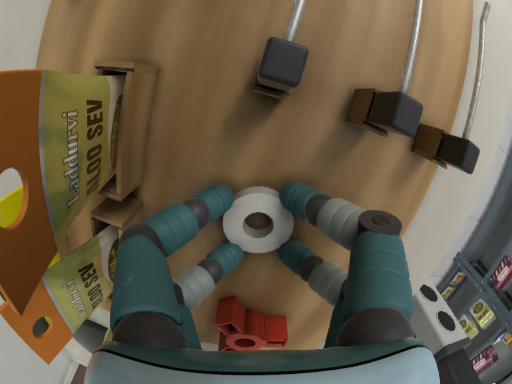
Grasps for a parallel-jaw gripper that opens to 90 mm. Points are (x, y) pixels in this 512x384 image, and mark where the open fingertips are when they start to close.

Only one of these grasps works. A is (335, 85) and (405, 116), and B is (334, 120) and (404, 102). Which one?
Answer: A

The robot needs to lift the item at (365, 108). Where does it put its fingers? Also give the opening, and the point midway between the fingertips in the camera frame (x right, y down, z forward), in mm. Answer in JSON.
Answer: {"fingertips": [[317, 77], [412, 142]], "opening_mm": 64, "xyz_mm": [56, -39, 93]}

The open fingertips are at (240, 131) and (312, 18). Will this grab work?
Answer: No

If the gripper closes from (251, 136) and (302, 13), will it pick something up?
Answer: No

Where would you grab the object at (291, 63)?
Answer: [[235, 65], [316, 81]]

